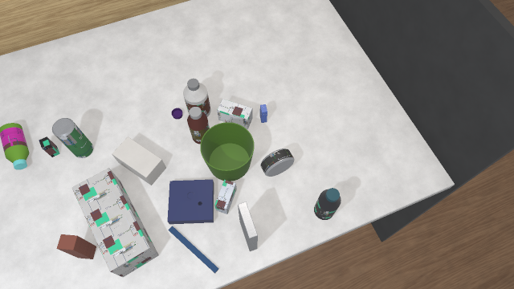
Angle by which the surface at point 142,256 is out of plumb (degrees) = 1
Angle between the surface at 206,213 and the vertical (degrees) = 90
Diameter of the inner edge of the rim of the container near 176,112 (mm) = 29
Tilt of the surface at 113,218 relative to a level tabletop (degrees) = 0
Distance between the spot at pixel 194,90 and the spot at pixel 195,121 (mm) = 85
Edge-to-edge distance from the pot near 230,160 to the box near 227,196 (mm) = 8
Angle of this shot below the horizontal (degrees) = 64
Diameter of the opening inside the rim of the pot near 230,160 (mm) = 129
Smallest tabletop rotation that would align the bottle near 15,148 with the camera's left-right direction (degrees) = 63
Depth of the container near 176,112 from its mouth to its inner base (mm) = 10
